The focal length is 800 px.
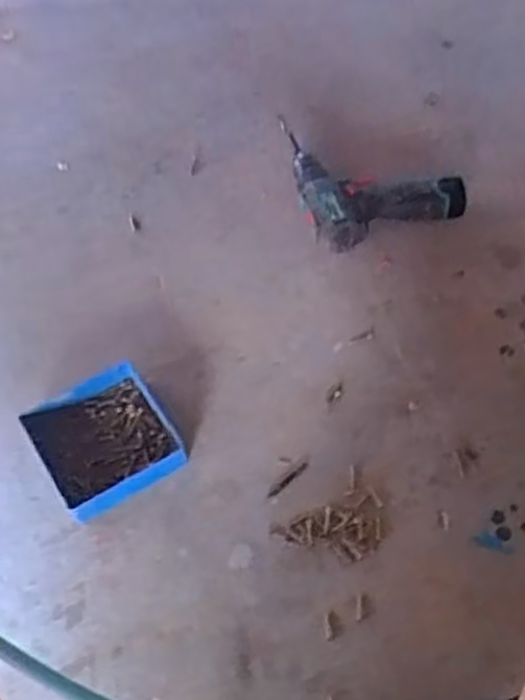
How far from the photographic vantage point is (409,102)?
45.56 inches

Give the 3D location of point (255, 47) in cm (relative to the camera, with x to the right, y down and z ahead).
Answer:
(-1.0, -47.4, 128.9)

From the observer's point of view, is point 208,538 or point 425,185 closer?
point 208,538

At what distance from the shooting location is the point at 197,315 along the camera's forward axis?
3.303 ft

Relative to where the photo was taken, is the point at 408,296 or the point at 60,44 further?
the point at 60,44

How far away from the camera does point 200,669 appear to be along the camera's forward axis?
2.518 ft

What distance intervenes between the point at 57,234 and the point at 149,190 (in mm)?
137

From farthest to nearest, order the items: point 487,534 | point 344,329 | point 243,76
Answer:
point 243,76, point 344,329, point 487,534

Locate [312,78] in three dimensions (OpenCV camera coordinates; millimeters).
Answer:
(78, -415, 1250)

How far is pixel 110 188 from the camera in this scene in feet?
3.719

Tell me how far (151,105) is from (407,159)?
1.298 ft

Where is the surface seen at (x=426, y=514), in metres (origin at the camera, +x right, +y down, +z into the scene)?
(0.176, 0.177, 0.842)

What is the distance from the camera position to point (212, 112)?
1.189 meters

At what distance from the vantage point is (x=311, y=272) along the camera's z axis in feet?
3.365

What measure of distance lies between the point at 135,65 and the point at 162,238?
37.2 cm

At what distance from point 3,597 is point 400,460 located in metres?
0.443

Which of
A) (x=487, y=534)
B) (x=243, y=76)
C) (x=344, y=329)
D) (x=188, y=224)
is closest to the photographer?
(x=487, y=534)

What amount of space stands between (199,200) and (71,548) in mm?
497

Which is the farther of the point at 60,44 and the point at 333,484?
the point at 60,44

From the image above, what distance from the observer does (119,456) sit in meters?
0.897

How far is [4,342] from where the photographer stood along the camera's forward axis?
100.1cm

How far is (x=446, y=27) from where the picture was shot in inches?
46.83

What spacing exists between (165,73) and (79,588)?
806mm
